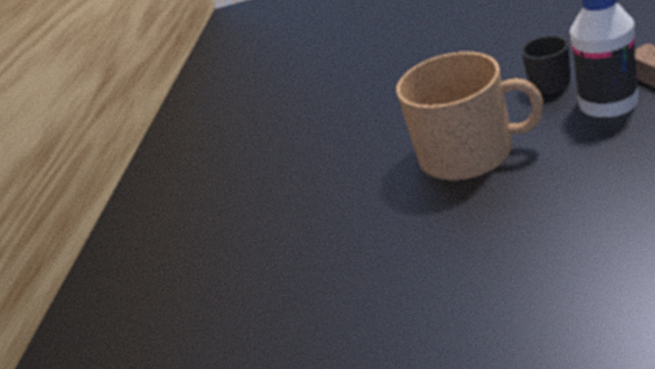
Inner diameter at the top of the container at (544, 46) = 0.044 m
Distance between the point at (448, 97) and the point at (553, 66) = 0.112 m
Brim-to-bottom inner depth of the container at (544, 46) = 0.042 m
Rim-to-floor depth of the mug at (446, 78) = 0.081 m
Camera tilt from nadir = 56 deg
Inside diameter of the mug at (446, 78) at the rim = 0.091 m
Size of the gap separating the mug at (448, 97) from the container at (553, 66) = 0.063 m
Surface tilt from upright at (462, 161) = 1 deg
